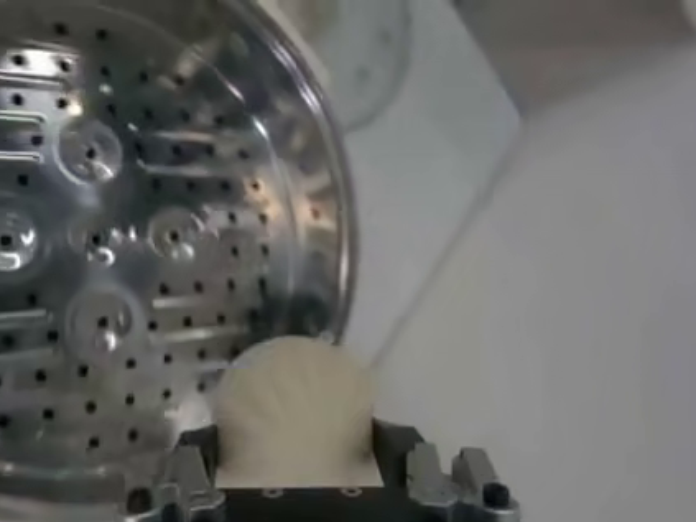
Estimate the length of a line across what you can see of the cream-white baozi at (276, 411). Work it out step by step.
Real size ≈ 6.6 cm
Opposite edges: (213, 411), (372, 411)
Apparent size = 372 - 213 = 159 px
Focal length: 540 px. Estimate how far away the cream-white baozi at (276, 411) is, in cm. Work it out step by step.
Distance from the camera = focal length × real size / apparent size = 540 × 6.6 / 159 = 22.4 cm
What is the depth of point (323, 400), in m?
0.222
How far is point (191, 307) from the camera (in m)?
0.357
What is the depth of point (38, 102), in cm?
31.5
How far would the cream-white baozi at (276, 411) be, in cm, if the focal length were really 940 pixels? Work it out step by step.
Distance from the camera = focal length × real size / apparent size = 940 × 6.6 / 159 = 39.0 cm
